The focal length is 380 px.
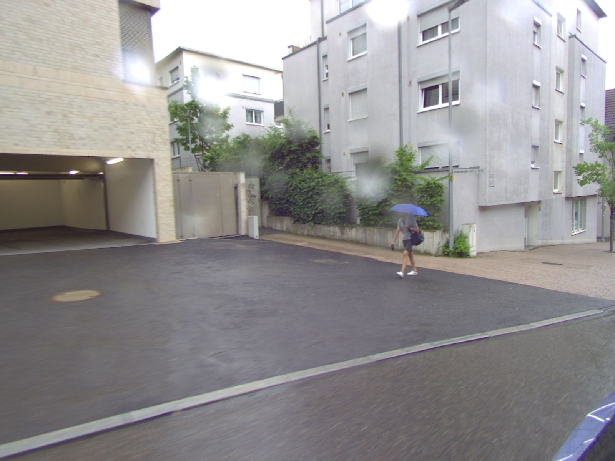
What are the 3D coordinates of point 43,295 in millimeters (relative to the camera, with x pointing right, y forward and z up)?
(-4238, 5981, -1005)

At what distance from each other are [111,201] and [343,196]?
9.50m

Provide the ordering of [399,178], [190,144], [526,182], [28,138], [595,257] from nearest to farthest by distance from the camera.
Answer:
1. [28,138]
2. [399,178]
3. [595,257]
4. [526,182]
5. [190,144]

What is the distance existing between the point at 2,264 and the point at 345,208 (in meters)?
11.8

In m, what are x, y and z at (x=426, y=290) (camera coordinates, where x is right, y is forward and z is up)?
(2.43, 7.94, -1.18)

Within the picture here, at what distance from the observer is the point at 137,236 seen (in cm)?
1327

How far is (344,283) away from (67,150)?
8163 millimetres

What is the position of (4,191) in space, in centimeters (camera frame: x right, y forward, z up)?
(-1564, 1909, 197)

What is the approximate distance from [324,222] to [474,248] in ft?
20.3

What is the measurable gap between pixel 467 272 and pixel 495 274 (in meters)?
0.71

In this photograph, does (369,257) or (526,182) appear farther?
(526,182)

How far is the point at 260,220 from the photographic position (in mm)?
20162

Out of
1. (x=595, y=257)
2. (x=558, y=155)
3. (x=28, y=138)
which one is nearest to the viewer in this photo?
(x=28, y=138)

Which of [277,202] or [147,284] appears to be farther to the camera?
[277,202]

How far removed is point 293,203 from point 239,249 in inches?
294

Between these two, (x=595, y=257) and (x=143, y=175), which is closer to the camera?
(x=143, y=175)

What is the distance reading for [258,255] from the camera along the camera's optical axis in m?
10.8

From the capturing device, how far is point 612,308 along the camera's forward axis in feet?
24.1

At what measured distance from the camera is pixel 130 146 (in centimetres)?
1121

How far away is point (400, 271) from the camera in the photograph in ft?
30.6

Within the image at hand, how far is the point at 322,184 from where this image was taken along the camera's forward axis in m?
16.9

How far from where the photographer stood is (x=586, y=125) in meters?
23.9

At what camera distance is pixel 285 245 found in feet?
46.7
